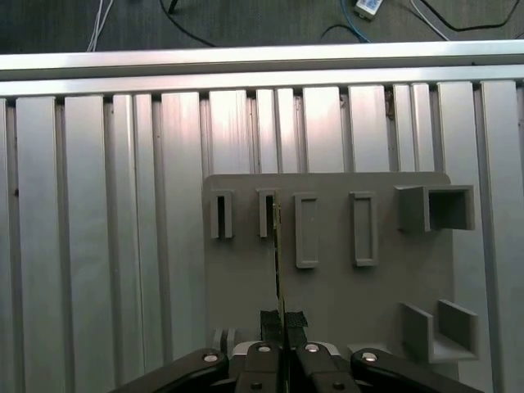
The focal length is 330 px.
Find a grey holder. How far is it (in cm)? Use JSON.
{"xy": [453, 343], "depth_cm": 24.5}
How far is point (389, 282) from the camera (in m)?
0.27
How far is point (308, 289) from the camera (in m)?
0.26
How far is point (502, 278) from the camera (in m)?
0.28
